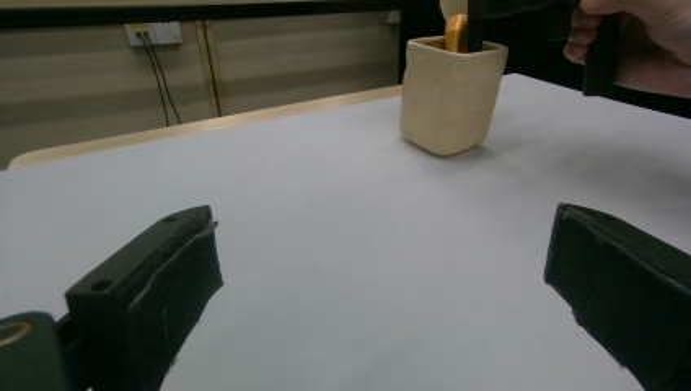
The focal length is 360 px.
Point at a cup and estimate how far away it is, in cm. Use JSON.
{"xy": [452, 92], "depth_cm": 33.8}
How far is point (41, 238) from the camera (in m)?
0.26
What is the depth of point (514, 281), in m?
0.24
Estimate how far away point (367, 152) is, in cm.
39.3
